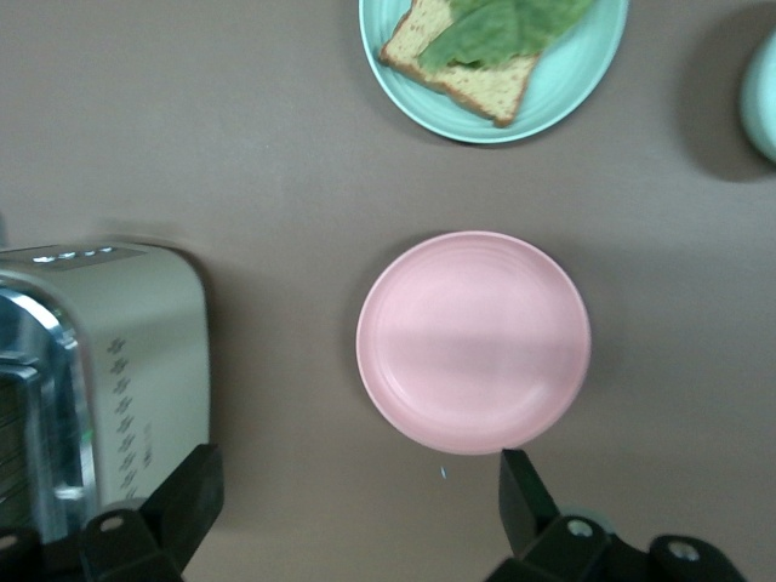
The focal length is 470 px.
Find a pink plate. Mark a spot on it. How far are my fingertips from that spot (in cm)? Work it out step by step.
Where the fingertips would meet: at (362, 473), depth ~ 16.4 cm
Pink plate: at (473, 338), depth ~ 42.6 cm
Forward = object depth - fingertip depth = 42.6 - 16.4 = 26.2 cm
Right of the fingertips ~ 8.4 cm
Down from the fingertips ~ -2.4 cm
Distance = sqrt(forward**2 + right**2 + down**2) = sqrt(26.2**2 + 8.4**2 + (-2.4)**2) = 27.6 cm
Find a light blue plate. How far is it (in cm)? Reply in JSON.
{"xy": [570, 69], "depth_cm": 37.0}
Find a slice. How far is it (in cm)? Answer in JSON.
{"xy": [491, 93], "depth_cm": 36.5}
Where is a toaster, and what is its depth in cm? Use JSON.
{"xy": [106, 366], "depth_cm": 28.0}
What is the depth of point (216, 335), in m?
0.437
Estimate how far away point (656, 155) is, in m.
0.387
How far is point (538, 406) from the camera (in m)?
0.428
